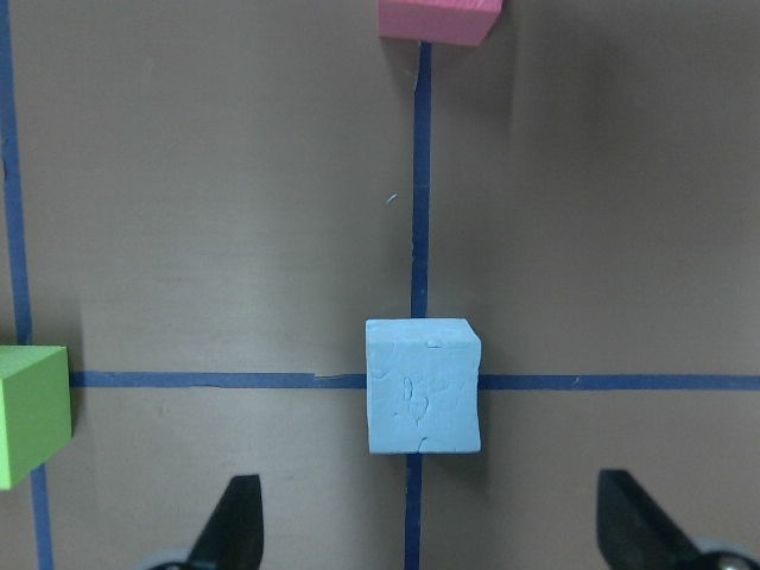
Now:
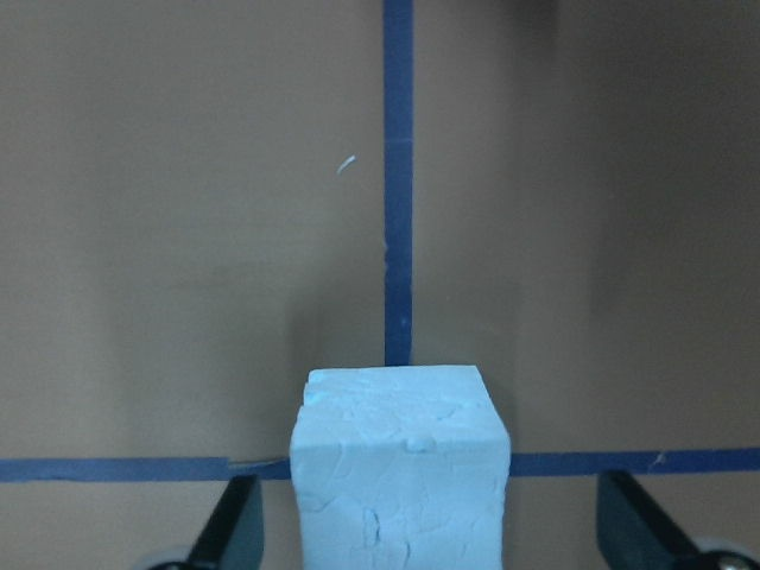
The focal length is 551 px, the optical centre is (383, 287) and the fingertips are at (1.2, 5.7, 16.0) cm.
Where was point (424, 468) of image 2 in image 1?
[436, 356]
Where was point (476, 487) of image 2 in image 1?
[463, 366]
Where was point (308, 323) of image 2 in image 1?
[366, 291]
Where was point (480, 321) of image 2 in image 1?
[467, 292]
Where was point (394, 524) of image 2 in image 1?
[420, 386]
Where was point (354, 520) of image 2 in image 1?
[399, 384]
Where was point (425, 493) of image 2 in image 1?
[436, 369]
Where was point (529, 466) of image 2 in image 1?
[497, 383]
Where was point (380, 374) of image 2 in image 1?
[408, 321]
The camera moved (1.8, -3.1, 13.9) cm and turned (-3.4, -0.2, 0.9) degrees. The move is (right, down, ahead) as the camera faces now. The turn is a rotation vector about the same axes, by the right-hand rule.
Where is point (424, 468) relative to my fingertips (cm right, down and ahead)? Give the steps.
Match in image 1: (436, 356)
Lens distortion: small
Without the rotation = (436, 356) rotated by (3.4, 0.2, -0.9) degrees = (438, 322)
Disparity in y = 322 - 468 = -146 px
Pixels from centre = 322 - 287 = 35 px
Depth = (focal length * move down - pixels from centre * move ahead) / disparity = (551 * (-3.1) - 35 * 13.9) / (-146) = (-1708.1 - 486.5) / (-146) = -2194.6 / (-146) = 15.0 cm
Right of the camera = (x - centre x) * depth / focal length = (424 - 383) * 15.0 / 551 = 1.1 cm
Down from the camera = (y - centre y) * depth / focal length = (468 - 287) * 15.0 / 551 = 4.9 cm
From the fingertips = (right, down, depth) - fingertips = (1.1, 4.9, 15.0) - (1.2, 5.7, 16.0) = (-0.1, -0.8, -1.0) cm
Between the fingers? yes
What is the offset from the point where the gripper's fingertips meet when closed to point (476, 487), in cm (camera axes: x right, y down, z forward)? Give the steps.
Match in image 1: (463, 366)
Lens distortion: small
Without the rotation = (463, 366) rotated by (3.4, 0.2, -0.9) degrees = (465, 332)
Disparity in y = 332 - 487 = -155 px
Pixels from centre = 332 - 287 = 45 px
Depth = (focal length * move down - pixels from centre * move ahead) / disparity = (551 * (-3.1) - 45 * 13.9) / (-155) = (-1708.1 - 625.5) / (-155) = -2333.6 / (-155) = 15.1 cm
Right of the camera = (x - centre x) * depth / focal length = (476 - 383) * 15.1 / 551 = 2.5 cm
Down from the camera = (y - centre y) * depth / focal length = (487 - 287) * 15.1 / 551 = 5.5 cm
From the fingertips = (right, down, depth) - fingertips = (2.5, 5.5, 15.1) - (1.2, 5.7, 16.0) = (1.3, -0.2, -0.9) cm
Between the fingers? yes
